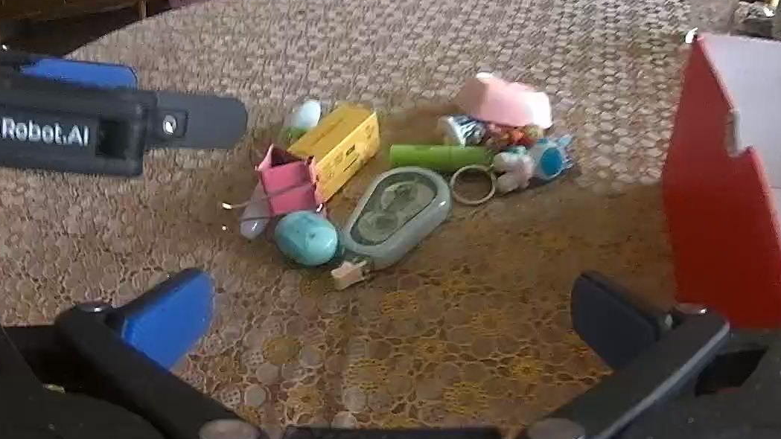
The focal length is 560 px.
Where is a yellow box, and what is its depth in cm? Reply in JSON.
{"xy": [345, 139], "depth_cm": 35.5}
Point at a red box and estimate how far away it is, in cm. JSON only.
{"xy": [779, 129], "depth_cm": 29.2}
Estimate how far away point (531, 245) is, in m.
0.31
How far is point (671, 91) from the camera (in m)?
0.43
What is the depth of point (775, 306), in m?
0.14
